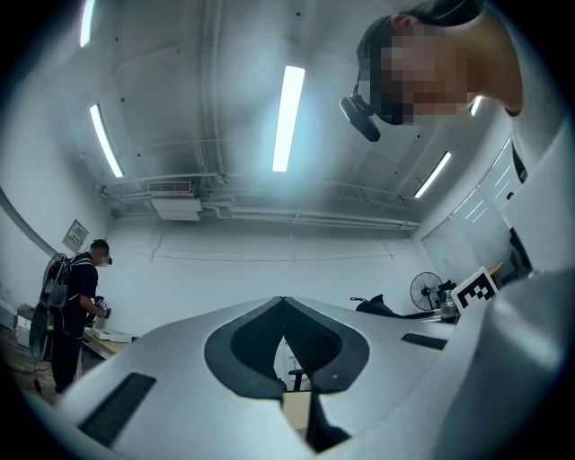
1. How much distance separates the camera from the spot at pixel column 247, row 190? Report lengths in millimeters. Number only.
2387
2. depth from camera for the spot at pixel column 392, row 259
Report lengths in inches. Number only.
108
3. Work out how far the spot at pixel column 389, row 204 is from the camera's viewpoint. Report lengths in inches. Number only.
126
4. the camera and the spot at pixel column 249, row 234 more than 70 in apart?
Yes
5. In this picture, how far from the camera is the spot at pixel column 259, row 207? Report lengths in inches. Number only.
85
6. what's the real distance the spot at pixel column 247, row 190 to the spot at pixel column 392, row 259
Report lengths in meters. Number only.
3.60
